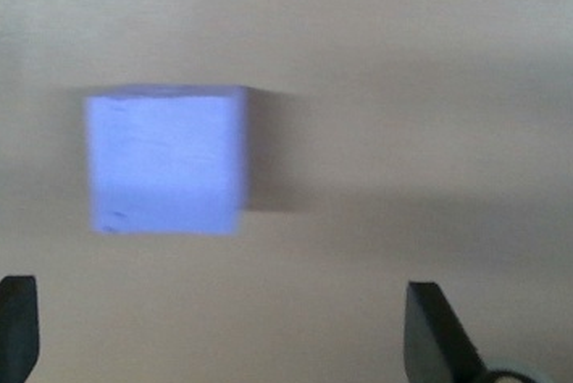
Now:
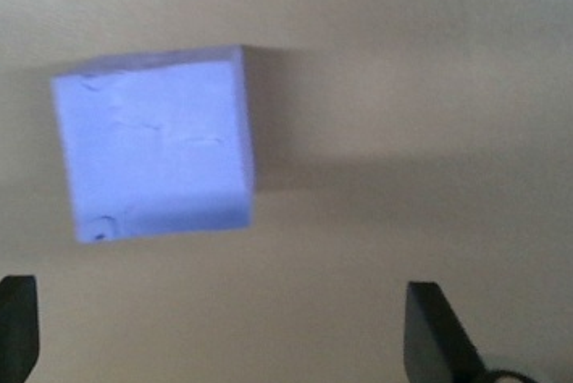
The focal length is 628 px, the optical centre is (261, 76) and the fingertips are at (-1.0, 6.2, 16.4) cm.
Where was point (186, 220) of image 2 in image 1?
[182, 223]
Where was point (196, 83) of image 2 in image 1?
[202, 112]
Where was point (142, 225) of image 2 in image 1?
[147, 223]
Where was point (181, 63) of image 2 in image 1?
[192, 96]
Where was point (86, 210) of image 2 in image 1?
[102, 206]
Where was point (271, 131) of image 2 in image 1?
[263, 160]
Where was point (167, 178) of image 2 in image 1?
[171, 187]
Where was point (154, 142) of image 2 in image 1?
[164, 157]
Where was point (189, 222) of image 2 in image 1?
[185, 225]
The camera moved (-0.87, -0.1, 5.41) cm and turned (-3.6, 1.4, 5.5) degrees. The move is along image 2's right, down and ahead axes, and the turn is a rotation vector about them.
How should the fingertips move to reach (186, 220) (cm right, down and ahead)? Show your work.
Same point in image 1: (182, 223)
Lens distortion: small
With the camera's turn undone = (182, 223) rotated by (3.6, -1.4, -5.5) degrees = (180, 190)
Parallax in y = 190 − 220 = -30 px
Pixels from centre = 190 − 76 = 114 px
Depth = (focal length × move down − pixels from centre × move ahead) / parallax = (628 × (-0.1) − 114 × 5.41) / (-30) = (-62.8 − 616.74) / (-30) = -679.54 / (-30) = 22.7 cm
Right of the camera = (x − centre x) × depth / focal length = (186 − 261) × 22.7 / 628 = -2.7 cm
Down from the camera = (y − centre y) × depth / focal length = (220 − 76) × 22.7 / 628 = 5.2 cm
Offset = (right, down, depth) − fingertips = (-2.7, 5.2, 22.7) − (-1.0, 6.2, 16.4) = (-1.7, -1.0, 6.3) cm
If I closed now, would that point be between the fingertips? no
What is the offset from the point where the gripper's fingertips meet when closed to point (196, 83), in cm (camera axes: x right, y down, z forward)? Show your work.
Same point in image 1: (202, 112)
Lens distortion: small
With the camera's turn undone = (202, 112) rotated by (3.6, -1.4, -5.5) degrees = (188, 79)
Parallax in x = 188 − 196 = -8 px, too small to triangulate
Depth ≈ 21.2 cm
Right of the camera = (x − centre x) × depth / focal length = (196 − 261) × 21.2 / 628 = -2.2 cm
Down from the camera = (y − centre y) × depth / focal length = (83 − 76) × 21.2 / 628 = 0.2 cm
Offset = (right, down, depth) − fingertips = (-2.2, 0.2, 21.2) − (-1.0, 6.2, 16.4) = (-1.2, -6.0, 4.8) cm
If I closed now, would that point be between the fingertips? no
